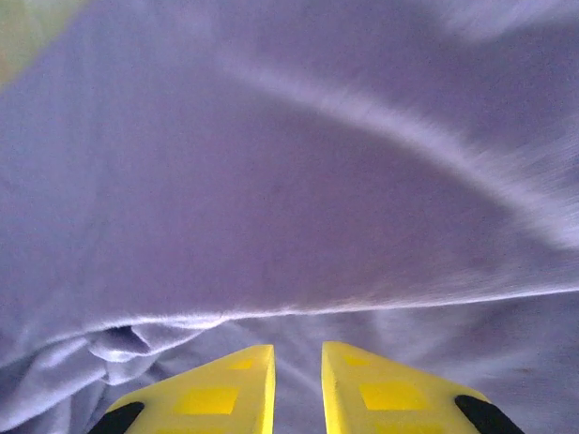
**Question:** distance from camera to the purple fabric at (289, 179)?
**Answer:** about 10.7 centimeters

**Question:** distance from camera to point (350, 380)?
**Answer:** about 7.0 centimeters

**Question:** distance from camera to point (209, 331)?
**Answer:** about 15.1 centimeters

